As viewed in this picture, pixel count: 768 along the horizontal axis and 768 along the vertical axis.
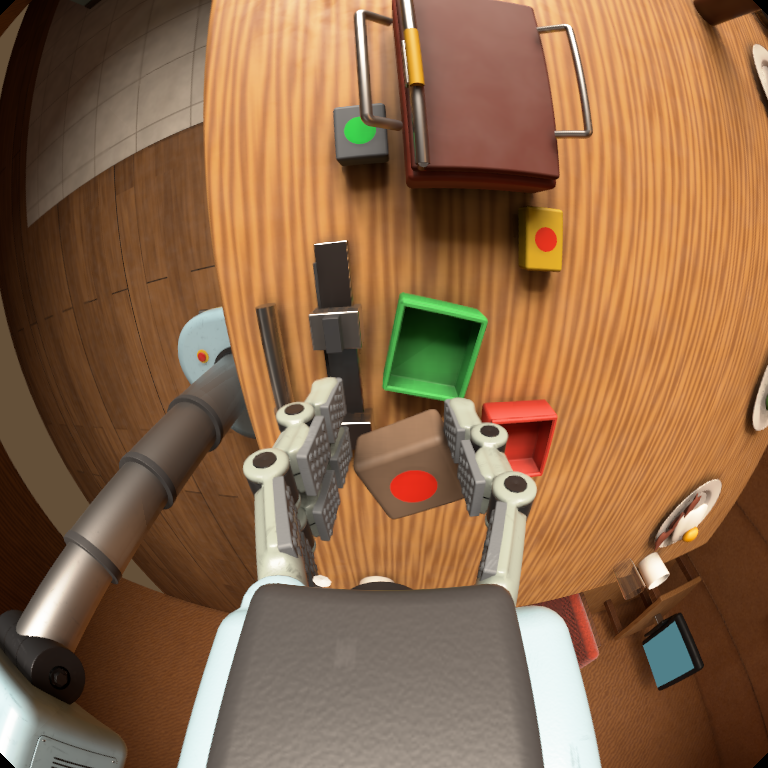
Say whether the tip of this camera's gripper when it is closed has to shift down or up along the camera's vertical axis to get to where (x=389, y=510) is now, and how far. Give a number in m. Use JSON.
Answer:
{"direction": "down", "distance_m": 0.050}

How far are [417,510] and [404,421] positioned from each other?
0.05 meters

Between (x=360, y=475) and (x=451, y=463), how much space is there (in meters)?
0.04

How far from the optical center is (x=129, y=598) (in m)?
2.37

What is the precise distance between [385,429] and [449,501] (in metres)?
0.05

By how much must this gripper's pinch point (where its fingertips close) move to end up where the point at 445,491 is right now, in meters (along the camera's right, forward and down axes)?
(0.027, 0.014, 0.036)

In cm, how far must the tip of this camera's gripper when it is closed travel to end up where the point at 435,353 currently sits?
22.7

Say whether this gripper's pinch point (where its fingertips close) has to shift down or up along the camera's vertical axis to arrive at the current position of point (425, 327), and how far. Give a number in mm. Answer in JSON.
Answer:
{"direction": "up", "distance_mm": 81}

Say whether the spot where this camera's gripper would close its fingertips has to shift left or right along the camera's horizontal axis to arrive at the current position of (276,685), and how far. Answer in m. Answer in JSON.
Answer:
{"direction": "left", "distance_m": 0.016}

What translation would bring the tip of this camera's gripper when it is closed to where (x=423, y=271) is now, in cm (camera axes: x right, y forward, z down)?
(3.6, 17.8, -13.8)

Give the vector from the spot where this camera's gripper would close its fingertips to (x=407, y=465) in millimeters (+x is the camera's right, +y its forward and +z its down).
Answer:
(6, 5, 19)

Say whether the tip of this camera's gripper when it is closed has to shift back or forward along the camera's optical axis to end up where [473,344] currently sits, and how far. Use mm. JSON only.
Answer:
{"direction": "forward", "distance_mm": 187}

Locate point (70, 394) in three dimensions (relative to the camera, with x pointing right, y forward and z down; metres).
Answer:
(-2.013, 1.359, 0.067)

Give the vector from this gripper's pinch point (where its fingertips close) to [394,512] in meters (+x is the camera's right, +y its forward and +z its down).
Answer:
(0.001, 0.022, 0.051)

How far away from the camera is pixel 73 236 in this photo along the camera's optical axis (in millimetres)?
942

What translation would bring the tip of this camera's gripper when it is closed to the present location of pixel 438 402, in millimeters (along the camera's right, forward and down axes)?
(62, 247, 3)

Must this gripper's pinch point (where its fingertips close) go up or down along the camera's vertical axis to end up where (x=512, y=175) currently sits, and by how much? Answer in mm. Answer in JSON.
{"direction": "up", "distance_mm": 203}

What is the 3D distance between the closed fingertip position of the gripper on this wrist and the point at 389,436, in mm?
17

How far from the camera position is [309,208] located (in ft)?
0.97

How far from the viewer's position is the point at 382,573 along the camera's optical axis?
1.880 feet
